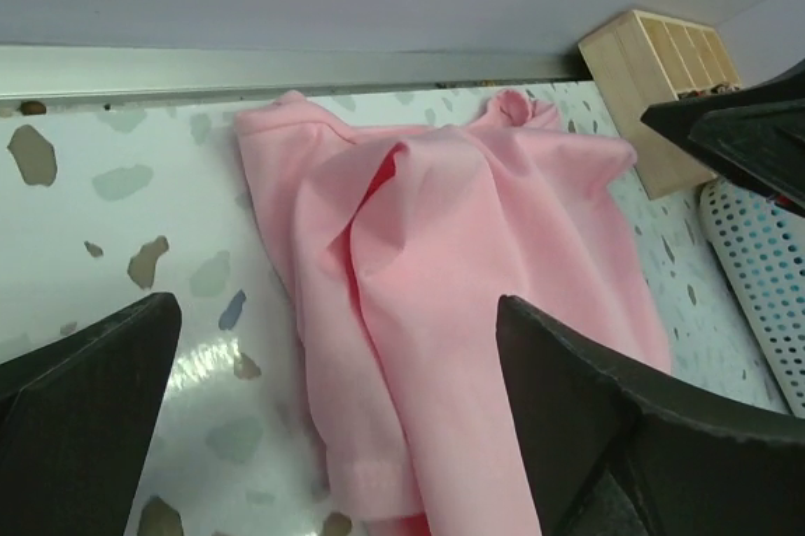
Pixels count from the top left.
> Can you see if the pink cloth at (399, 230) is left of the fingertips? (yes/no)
No
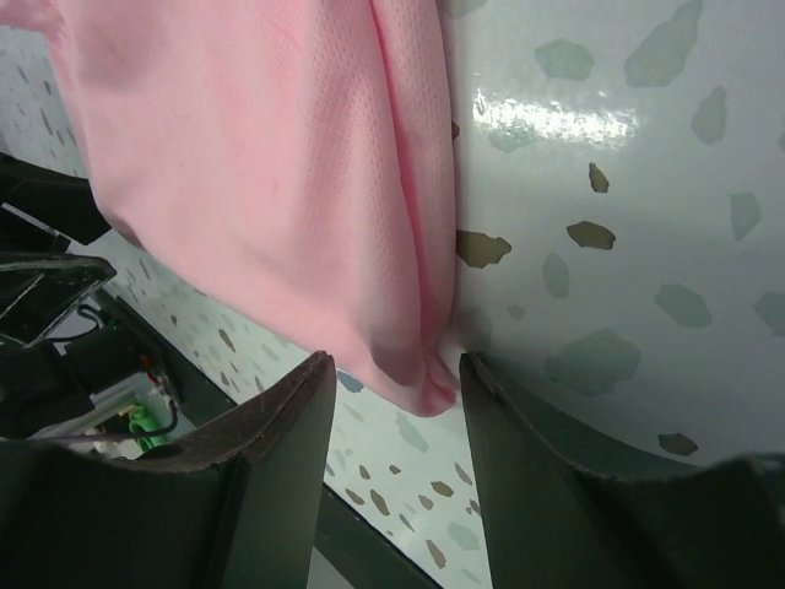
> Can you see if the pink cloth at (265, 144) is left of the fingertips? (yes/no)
Yes
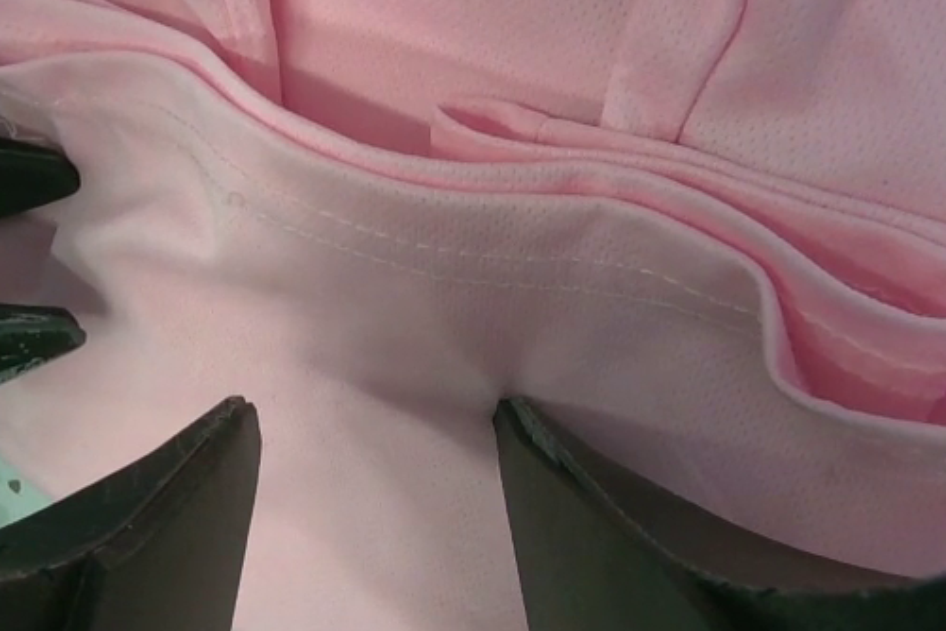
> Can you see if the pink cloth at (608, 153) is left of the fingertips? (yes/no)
No
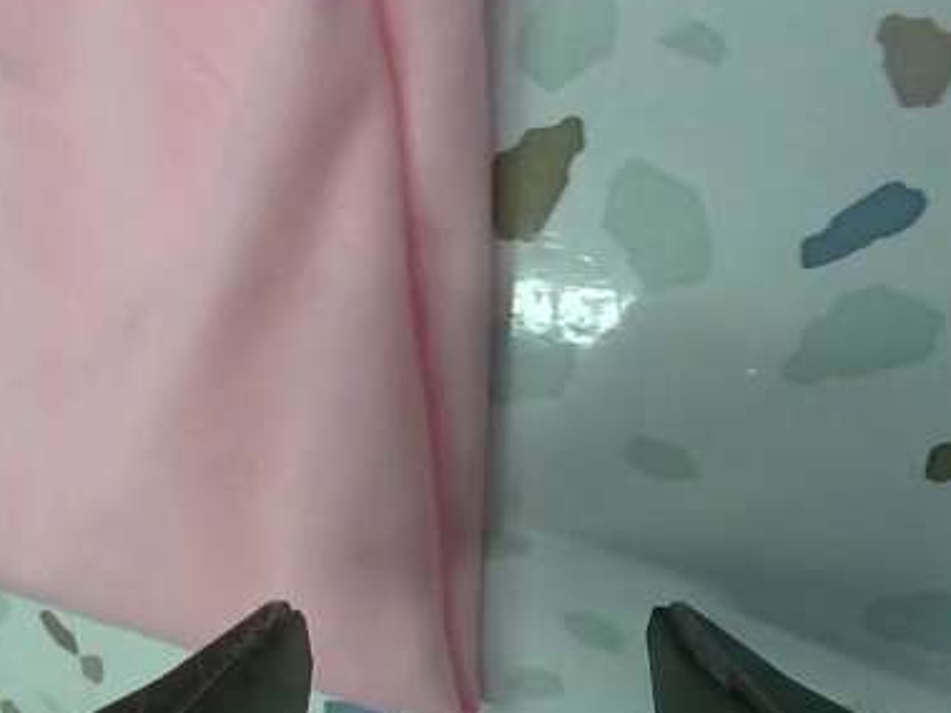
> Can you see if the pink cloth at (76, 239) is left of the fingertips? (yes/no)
Yes
